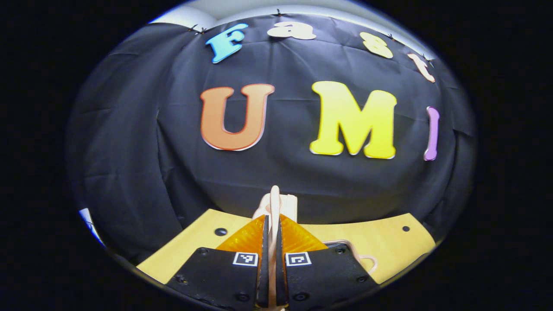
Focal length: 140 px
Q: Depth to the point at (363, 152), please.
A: about 39 centimeters
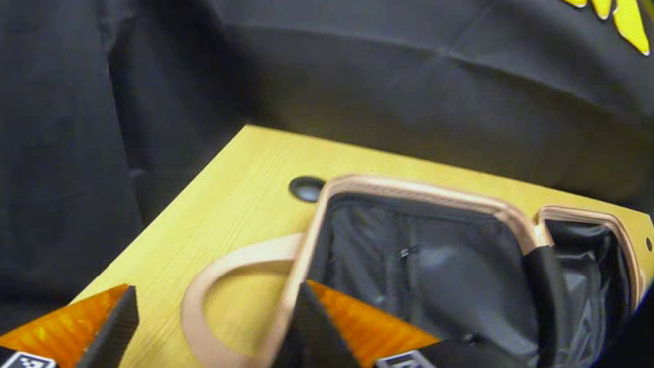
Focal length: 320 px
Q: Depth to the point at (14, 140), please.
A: about 28 centimeters
